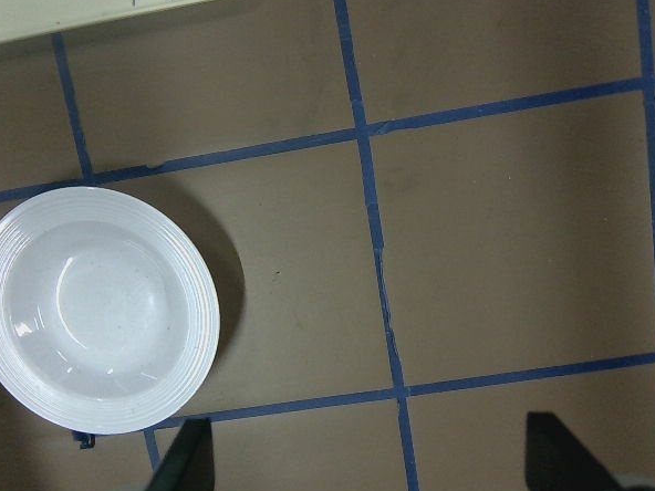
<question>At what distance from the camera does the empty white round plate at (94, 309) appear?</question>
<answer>47.5 cm</answer>
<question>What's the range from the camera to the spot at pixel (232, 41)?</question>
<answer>43.0 cm</answer>
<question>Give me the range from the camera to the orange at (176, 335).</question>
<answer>Can't see any orange</answer>
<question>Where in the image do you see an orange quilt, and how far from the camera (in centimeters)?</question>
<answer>Orange quilt not visible</answer>
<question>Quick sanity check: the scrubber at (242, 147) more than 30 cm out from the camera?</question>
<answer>Not in this picture</answer>
